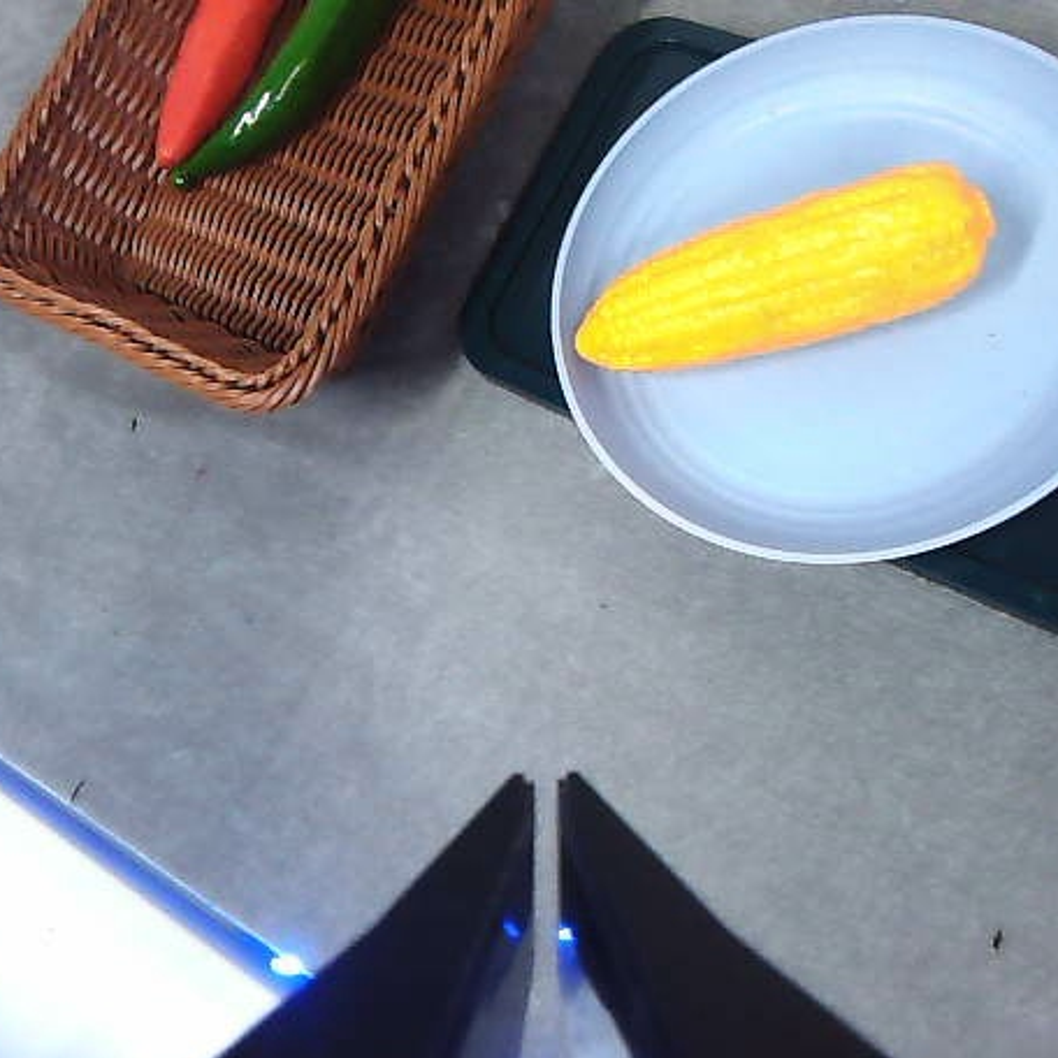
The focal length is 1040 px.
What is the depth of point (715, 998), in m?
0.074
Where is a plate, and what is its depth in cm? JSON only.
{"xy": [871, 444], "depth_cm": 35.6}
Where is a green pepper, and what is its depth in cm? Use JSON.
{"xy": [295, 82], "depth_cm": 43.2}
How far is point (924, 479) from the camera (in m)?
0.346
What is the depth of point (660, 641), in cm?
37.0
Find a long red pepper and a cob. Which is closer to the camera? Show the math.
Long red pepper: at (214, 70), depth ≈ 43.8 cm
Cob: at (790, 265), depth ≈ 33.5 cm
Comparison: 33.5 < 43.8
Closer to the camera: cob
